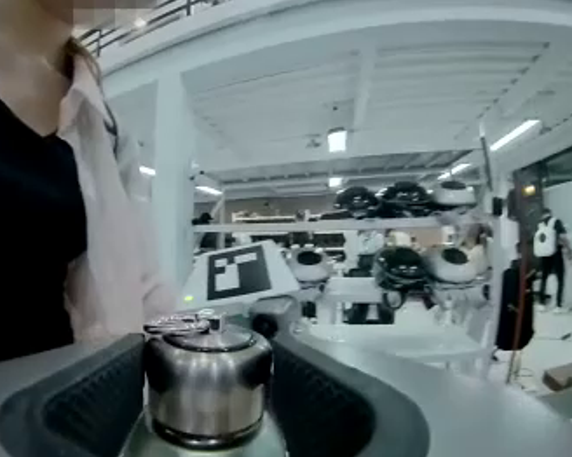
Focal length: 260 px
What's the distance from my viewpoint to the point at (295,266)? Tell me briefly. Depth: 1.80 m.
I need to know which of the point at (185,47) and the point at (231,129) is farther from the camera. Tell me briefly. The point at (231,129) is further away.
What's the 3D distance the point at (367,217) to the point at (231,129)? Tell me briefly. Estimated: 2.66 m.
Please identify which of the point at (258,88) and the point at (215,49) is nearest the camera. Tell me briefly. The point at (215,49) is nearer the lens.
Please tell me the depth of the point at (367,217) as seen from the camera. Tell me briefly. Estimated at 1.65 m.
